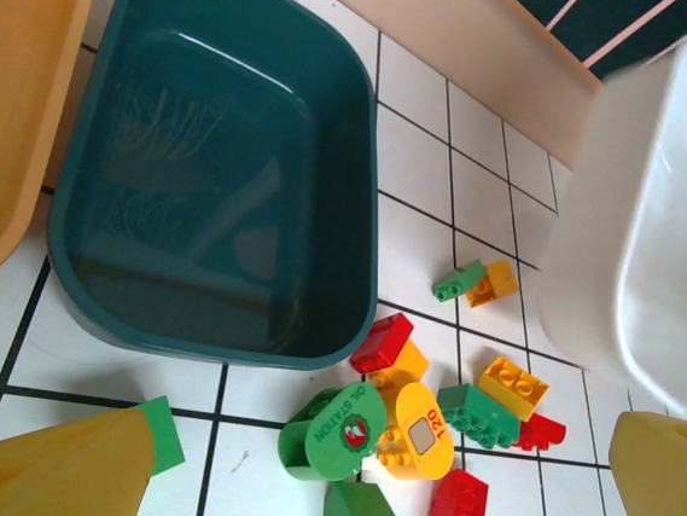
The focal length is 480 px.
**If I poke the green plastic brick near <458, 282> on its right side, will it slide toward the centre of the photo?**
Yes.

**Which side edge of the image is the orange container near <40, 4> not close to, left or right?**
Right.

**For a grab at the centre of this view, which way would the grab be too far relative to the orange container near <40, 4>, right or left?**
Right.

